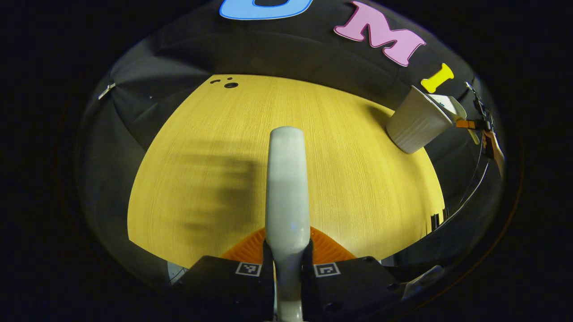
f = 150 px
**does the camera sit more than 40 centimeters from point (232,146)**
no

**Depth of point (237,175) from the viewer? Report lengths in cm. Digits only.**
26.1

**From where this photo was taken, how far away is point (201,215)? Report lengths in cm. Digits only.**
20.4

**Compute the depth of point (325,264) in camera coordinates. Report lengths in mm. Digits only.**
63

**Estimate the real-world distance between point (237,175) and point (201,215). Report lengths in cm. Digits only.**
11.2

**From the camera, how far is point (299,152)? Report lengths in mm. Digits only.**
132

